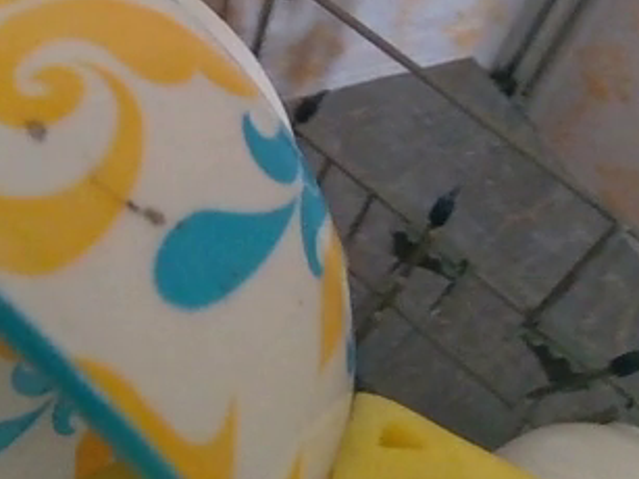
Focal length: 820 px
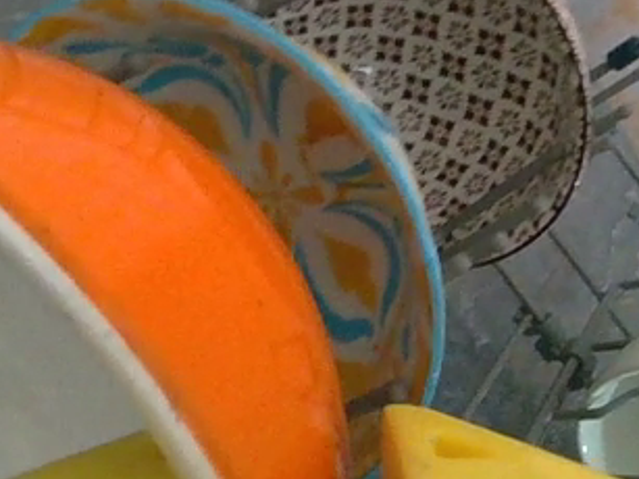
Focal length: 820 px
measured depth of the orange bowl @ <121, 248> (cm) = 6.5
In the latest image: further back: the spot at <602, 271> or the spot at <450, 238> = spot at <602, 271>
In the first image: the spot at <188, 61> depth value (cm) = 6.9
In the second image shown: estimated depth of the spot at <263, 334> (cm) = 7.6
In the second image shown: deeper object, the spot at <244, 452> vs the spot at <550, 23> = spot at <550, 23>
